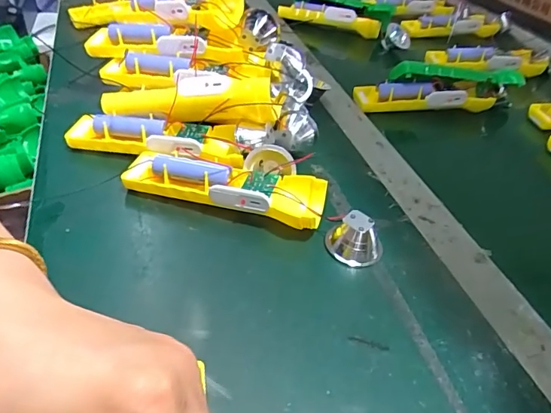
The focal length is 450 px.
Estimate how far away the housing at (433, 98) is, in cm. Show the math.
Edges: (352, 97), (497, 97)
Physical size ≈ 17.9 cm
Apparent size = 497 − 352 = 145 px
Depth = focal length × physical size / apparent size = 450 × 17.9 / 145 = 55.6 cm
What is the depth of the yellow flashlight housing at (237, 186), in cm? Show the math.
Edges: (132, 162), (324, 207)
Physical size ≈ 16.3 cm
Apparent size = √((324 − 132)² + (207 − 162)²) = 197 px
Depth = focal length × physical size / apparent size = 450 × 16.3 / 197 = 37.2 cm
